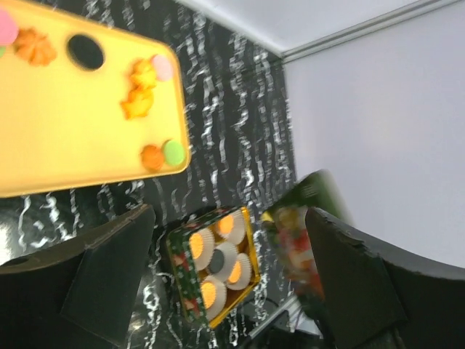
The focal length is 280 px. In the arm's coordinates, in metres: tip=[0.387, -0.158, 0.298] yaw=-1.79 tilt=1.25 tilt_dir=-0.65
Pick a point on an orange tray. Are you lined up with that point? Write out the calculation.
Orange tray: at (68, 137)
Where the gripper would land, going straight down: (33, 218)
Offset right in the picture ≈ 0.025 m
Offset up in the picture ≈ 0.103 m
Picture right, in the arm's axes = (cos(yaw), sin(yaw)) = (cos(-1.79), sin(-1.79)) = (-0.217, -0.976)
Picture up, in the arm's axes = (-sin(yaw), cos(yaw)) = (0.976, -0.217)
Move = offset right × picture right + offset up × picture up = 0.025 × (-0.217, -0.976) + 0.103 × (0.976, -0.217) = (0.095, -0.047) m
Target = tip + move = (0.387, -0.158) + (0.095, -0.047) = (0.482, -0.205) m
Distance to move = √(0.095² + (-0.047)²) = 0.106 m
Lined up (within 0.02 m)? 0.106 ≥ 0.02, so no
